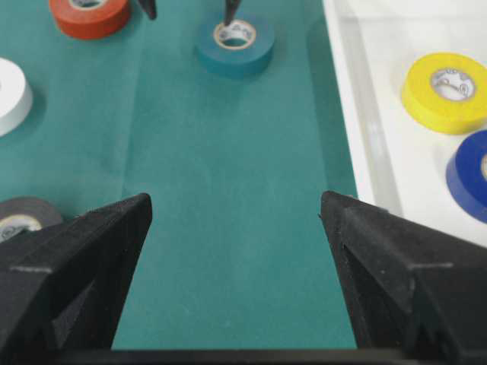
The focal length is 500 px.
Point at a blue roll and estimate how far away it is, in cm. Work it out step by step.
Location: (467, 166)
Endpoints: (466, 138), (466, 211)
Size in the image = 211 − 138 = 73 px
True size ≈ 5.6 cm
Distance = focal length × true size ÷ size in the image = 500 × 5.6 ÷ 73 = 38.4 cm
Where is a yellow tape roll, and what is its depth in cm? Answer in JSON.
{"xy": [445, 87], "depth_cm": 41.8}
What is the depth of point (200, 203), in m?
0.37
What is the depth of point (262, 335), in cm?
31.9
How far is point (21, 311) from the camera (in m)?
0.08
